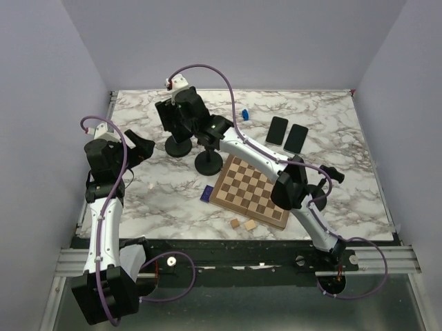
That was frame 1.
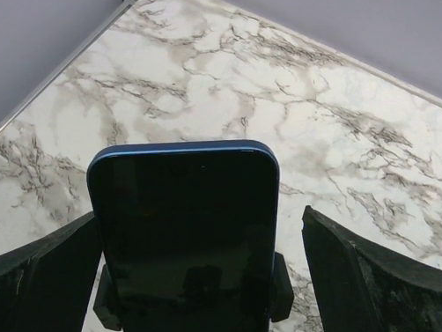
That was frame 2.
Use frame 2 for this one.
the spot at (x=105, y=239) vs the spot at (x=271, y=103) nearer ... The spot at (x=105, y=239)
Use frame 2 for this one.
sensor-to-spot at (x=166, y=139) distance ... 426 mm
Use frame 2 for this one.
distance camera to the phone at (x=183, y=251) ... 138 mm
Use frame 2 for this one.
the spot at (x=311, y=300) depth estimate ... 347 mm
